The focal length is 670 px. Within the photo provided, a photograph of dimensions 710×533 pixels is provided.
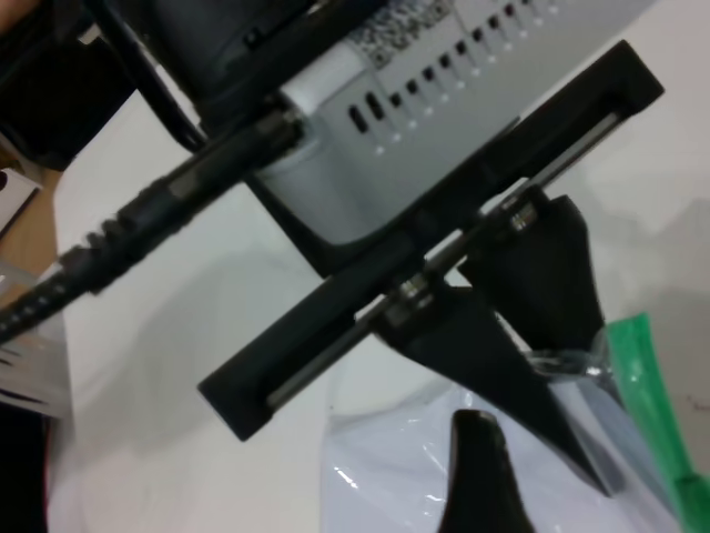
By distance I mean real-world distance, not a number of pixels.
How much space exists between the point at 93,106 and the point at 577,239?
7.061 ft

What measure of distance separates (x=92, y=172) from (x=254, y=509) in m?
0.428

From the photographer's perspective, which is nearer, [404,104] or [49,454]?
[404,104]

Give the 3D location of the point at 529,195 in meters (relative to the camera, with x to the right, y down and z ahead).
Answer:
(0.042, -0.018, 0.159)

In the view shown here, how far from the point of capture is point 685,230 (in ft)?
0.880

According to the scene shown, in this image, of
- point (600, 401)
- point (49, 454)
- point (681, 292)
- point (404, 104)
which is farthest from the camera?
point (49, 454)

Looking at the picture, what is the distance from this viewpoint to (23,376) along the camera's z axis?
109.3cm

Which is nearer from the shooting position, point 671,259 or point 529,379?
point 529,379

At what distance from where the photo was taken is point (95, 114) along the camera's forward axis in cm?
210.6

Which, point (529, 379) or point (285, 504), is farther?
point (285, 504)

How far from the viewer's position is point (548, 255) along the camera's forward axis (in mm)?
163

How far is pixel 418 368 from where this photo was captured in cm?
31.8

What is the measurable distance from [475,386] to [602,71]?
78 millimetres

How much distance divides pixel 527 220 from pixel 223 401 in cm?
8.2

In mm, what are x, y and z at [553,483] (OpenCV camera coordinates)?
(77, 80, 256)

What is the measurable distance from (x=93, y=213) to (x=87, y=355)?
6.24 inches

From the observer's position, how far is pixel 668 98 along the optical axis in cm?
29.7

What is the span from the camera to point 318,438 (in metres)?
0.339

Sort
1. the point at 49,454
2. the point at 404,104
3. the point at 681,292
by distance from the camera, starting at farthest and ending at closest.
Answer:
the point at 49,454 > the point at 681,292 > the point at 404,104

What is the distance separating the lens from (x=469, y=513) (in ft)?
0.296

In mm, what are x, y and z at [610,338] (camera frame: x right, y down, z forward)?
(55, 14, 142)

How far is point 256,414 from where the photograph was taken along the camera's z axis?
0.157 m

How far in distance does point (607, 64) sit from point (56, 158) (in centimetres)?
229.4
